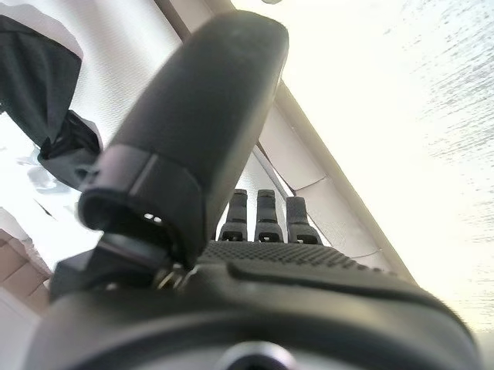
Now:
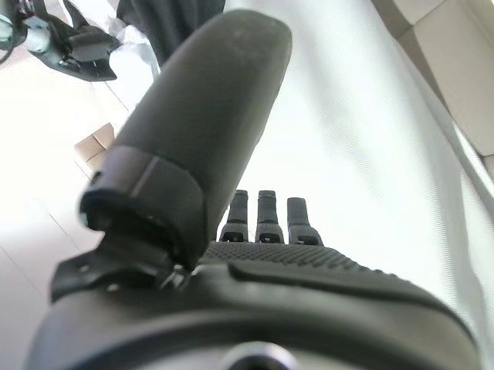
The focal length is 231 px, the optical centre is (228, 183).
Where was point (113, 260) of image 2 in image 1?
on the gripper
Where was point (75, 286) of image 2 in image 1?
on the gripper
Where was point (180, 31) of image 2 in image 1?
[33, 87]
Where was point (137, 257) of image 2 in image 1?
on the gripper
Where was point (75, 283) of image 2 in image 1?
on the gripper
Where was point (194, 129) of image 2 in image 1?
on the gripper
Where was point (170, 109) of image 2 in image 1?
on the gripper
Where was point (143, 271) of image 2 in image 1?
on the gripper
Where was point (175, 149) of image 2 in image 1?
on the gripper
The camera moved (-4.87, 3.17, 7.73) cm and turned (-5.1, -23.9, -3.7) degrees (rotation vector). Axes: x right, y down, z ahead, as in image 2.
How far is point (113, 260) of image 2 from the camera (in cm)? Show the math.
Same point in image 1: it moves with the camera, so can't triangulate
Depth ~ 5.3 cm
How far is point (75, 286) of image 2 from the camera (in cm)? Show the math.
Same point in image 1: it moves with the camera, so can't triangulate
Depth ~ 5.4 cm
